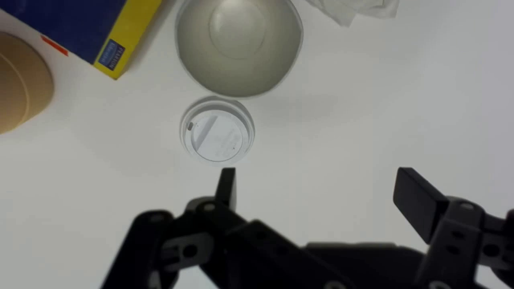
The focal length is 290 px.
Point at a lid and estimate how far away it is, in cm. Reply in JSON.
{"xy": [217, 125], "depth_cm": 35.8}
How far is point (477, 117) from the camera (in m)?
0.38
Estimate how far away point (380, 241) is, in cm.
47.2
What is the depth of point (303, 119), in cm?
36.4
